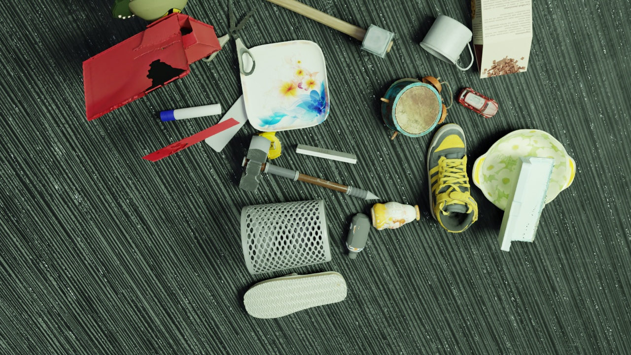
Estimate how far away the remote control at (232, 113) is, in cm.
103.3
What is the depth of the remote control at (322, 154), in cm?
102.1
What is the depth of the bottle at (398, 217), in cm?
105.0
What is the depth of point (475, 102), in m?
0.96
